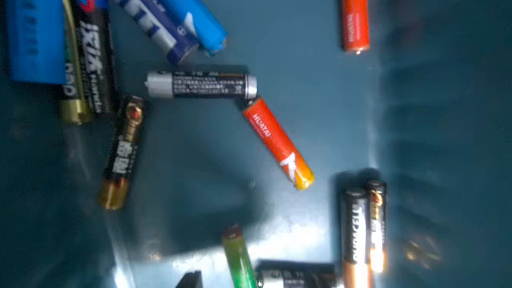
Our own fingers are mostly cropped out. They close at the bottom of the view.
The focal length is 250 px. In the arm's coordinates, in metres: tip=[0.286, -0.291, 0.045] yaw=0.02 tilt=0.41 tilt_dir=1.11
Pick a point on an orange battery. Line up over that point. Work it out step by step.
Orange battery: pixel (259, 116)
Spot straight below the gripper: (249, 252)
Error right in the image ≈ 0.004 m
Error up in the image ≈ 0.059 m
Image right, in the arm's axes = (cos(yaw), sin(yaw)) = (cos(0.02), sin(0.02)) = (1.000, 0.020)
Image up, in the arm's axes = (-sin(yaw), cos(yaw)) = (-0.020, 1.000)
Move = error right × image right + error up × image up = 0.004 × (1.000, 0.020) + 0.059 × (-0.020, 1.000) = (0.003, 0.059) m
Target = tip + move = (0.286, -0.291) + (0.003, 0.059) = (0.289, -0.232) m
Length of the move = √(0.003² + 0.059²) = 0.059 m
Lined up before the move (within 0.02 m)? 0.059 ≥ 0.02, so no
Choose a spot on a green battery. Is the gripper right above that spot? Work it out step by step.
Green battery: pixel (234, 244)
Spot straight below the gripper: (249, 252)
Error right in the image ≈ -0.007 m
Error up in the image ≈ 0.005 m
Image right, in the arm's axes = (cos(yaw), sin(yaw)) = (cos(0.02), sin(0.02)) = (1.000, 0.020)
Image up, in the arm's axes = (-sin(yaw), cos(yaw)) = (-0.020, 1.000)
Move = error right × image right + error up × image up = -0.007 × (1.000, 0.020) + 0.005 × (-0.020, 1.000) = (-0.007, 0.005) m
Target = tip + move = (0.286, -0.291) + (-0.007, 0.005) = (0.279, -0.286) m
Length of the move = √((-0.007)² + 0.005²) = 0.009 m
Lined up (within 0.02 m)? 0.009 < 0.02, so yes
